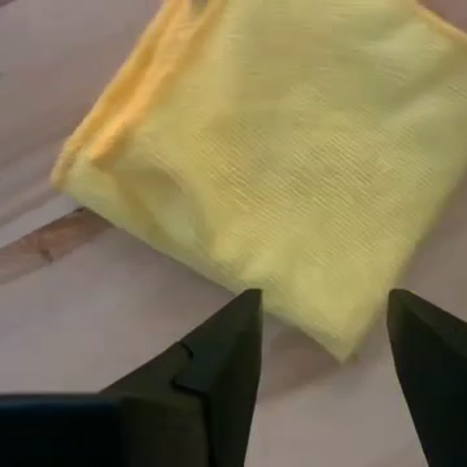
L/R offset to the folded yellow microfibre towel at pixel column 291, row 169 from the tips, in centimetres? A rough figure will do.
left: 1 cm
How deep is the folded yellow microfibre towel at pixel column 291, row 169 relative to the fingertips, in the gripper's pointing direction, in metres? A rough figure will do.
0.07 m
